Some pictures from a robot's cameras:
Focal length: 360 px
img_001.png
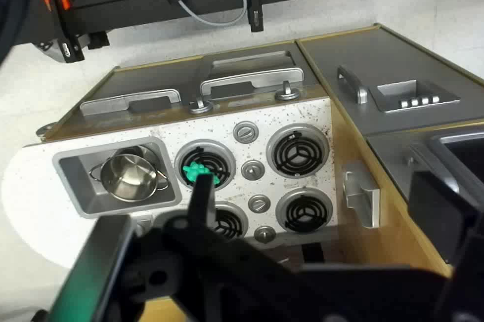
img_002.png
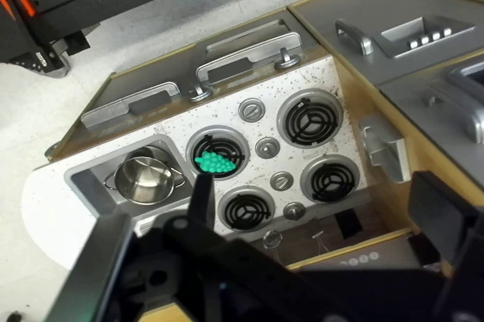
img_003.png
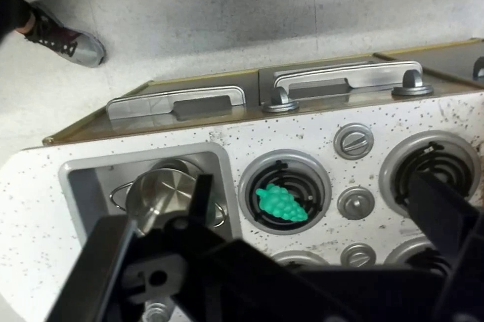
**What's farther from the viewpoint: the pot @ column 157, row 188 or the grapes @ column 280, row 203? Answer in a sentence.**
I think the pot.

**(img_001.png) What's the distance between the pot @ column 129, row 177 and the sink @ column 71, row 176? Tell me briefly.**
Looks like 13 cm.

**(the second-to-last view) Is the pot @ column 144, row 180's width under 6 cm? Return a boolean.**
False

